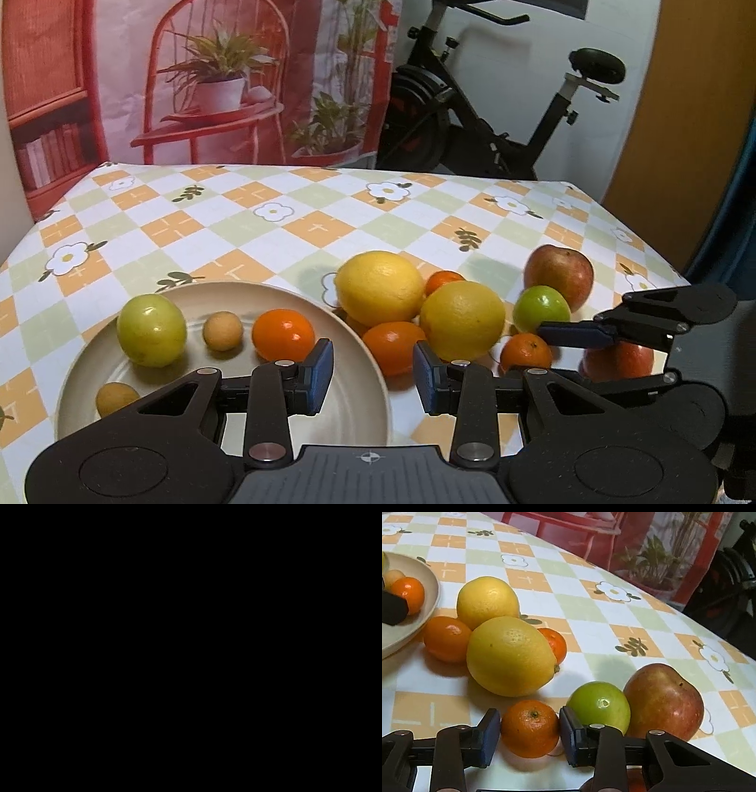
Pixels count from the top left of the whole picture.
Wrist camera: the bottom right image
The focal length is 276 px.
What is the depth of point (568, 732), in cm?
11.1
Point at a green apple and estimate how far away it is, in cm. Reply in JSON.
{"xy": [599, 706], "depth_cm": 16.5}
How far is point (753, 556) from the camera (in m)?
0.864
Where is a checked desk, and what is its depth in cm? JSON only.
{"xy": [579, 603], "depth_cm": 34.3}
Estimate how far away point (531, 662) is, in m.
0.179
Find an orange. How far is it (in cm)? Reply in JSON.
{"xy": [447, 639], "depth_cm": 20.0}
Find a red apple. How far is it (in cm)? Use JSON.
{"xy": [664, 700], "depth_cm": 16.3}
